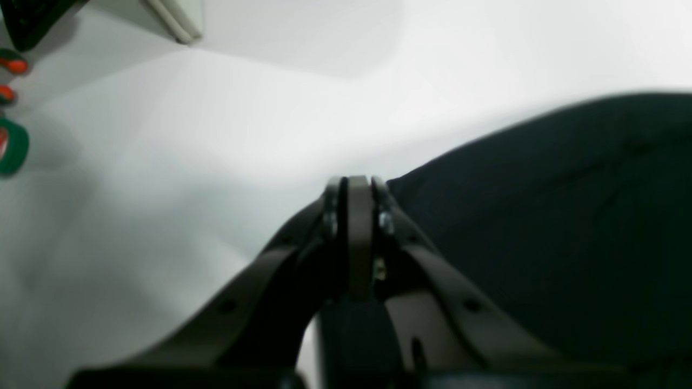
Prompt: the surface at <205, 110> or the surface at <251, 294> nearer to camera
Response: surface at <251, 294>

Prompt: Please compare the surface at <381, 138> and the surface at <57, 67> and say which is nearer to the camera.
Response: surface at <381, 138>

Prompt: Next, the distance between the surface at <57, 67> and the surface at <381, 138>. Use inches. Just the number.
Response: 12.4

Prompt: What depth would a depth sensor at the camera report for the surface at <260, 218>? Use inches. Just the number.
Response: 9.1

Prompt: Depth to the surface at <277, 186>, please. Use inches. Just the number.
Response: 9.2

Prompt: At what distance from the camera does the surface at <85, 164> appear? Use inches. Just the number.
Response: 10.0

Prompt: What's the distance between the surface at <85, 164> and the surface at <205, 110>? Use inches. Just the number.
Response: 4.6

